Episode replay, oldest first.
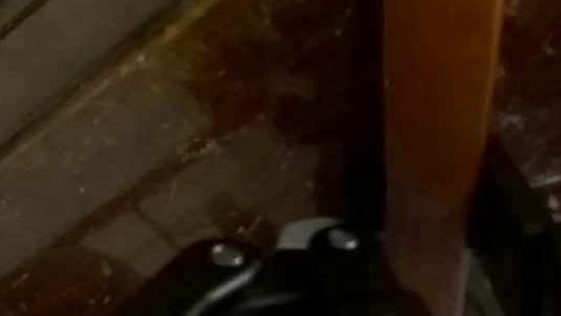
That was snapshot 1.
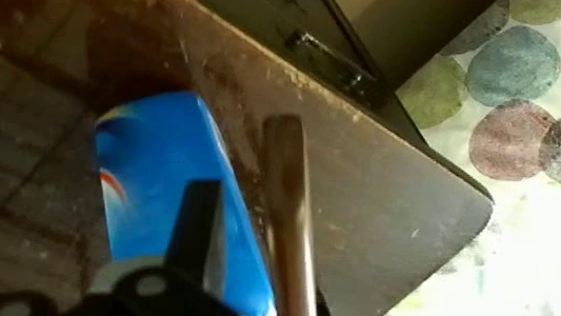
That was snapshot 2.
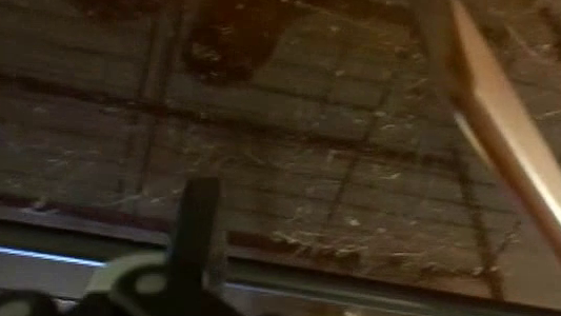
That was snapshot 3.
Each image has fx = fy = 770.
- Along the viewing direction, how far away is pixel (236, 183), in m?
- 0.54 m
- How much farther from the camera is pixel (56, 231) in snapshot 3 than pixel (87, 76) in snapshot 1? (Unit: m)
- 0.20 m
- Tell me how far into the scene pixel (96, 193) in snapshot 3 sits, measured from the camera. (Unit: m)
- 0.55 m
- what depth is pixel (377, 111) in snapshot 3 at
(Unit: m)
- 0.50 m
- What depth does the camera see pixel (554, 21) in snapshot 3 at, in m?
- 0.45 m
